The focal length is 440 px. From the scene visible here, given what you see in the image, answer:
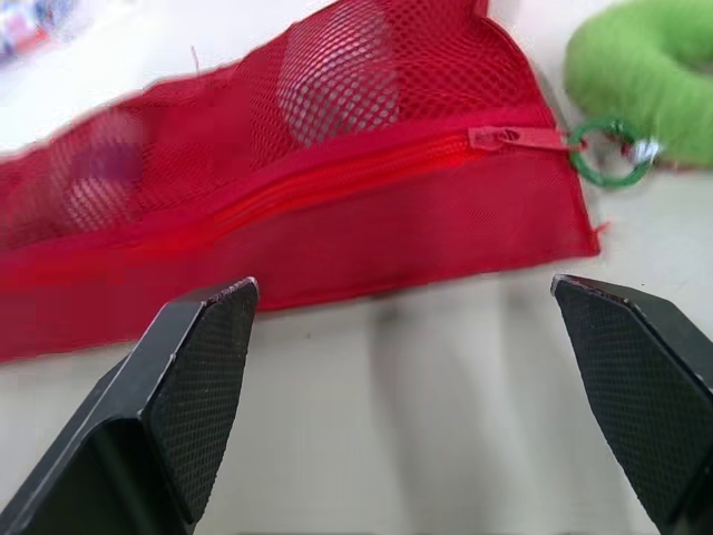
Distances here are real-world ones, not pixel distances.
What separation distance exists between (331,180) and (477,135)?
0.139 ft

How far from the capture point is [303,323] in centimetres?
13.7

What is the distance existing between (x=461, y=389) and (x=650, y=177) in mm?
79

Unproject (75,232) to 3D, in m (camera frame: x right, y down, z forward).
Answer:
(-0.121, -0.016, 0.185)

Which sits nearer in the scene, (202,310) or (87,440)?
(87,440)

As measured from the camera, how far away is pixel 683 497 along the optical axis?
2.45 inches

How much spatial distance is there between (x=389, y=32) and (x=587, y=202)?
97 mm

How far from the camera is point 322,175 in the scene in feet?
0.414

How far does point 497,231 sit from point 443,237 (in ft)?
0.048

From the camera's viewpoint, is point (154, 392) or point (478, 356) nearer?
point (154, 392)

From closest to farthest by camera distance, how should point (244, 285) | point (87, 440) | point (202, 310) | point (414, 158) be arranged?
point (87, 440)
point (202, 310)
point (244, 285)
point (414, 158)

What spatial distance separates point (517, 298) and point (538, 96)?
0.216ft

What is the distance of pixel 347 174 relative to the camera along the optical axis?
0.408 ft

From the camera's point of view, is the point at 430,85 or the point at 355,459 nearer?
the point at 355,459

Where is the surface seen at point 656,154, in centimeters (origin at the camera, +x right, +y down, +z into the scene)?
(8.3, -3.2, 12.0)

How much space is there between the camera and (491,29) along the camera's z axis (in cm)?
15.7

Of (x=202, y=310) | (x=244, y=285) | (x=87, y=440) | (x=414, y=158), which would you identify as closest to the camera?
(x=87, y=440)

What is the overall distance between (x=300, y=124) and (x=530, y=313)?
0.101m

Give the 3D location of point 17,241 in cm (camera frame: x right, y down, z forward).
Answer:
(-15.1, -1.2, 19.0)

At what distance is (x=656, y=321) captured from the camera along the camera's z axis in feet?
0.227

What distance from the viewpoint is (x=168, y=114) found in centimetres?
21.8

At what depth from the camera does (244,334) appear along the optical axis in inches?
3.64

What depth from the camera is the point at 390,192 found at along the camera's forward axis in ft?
0.400
